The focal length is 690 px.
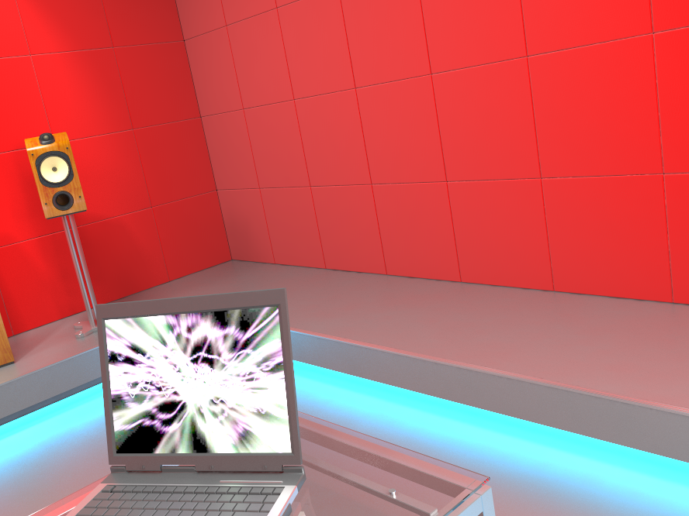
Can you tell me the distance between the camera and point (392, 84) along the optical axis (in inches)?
130

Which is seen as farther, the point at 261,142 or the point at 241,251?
the point at 241,251

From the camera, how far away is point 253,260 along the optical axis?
4631mm

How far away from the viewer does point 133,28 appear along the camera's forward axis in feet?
13.9

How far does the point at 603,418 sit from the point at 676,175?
38.7 inches

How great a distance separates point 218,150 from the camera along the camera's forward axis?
15.0 feet

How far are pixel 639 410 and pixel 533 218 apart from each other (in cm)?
117

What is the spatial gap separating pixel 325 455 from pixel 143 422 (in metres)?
0.30

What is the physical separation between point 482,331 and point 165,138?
104 inches

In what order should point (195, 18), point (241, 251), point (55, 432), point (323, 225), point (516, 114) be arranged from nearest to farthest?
point (516, 114) → point (55, 432) → point (323, 225) → point (195, 18) → point (241, 251)

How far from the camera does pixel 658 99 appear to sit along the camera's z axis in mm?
2451

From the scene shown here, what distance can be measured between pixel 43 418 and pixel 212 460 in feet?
8.42

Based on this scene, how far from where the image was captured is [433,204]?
132 inches

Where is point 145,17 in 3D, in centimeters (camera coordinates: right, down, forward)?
(-125, -151, 428)

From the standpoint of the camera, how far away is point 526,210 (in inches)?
117

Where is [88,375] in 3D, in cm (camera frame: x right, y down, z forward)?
(-125, 57, 335)

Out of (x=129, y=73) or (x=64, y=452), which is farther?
(x=129, y=73)

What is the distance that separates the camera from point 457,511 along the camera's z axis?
92 cm

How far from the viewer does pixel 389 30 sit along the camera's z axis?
3232mm

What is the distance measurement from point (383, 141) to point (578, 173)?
3.45ft

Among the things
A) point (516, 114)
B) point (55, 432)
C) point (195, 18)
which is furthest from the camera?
point (195, 18)

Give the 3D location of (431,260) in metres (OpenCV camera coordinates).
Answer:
(0.44, 0.01, 3.46)

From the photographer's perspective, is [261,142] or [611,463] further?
[261,142]
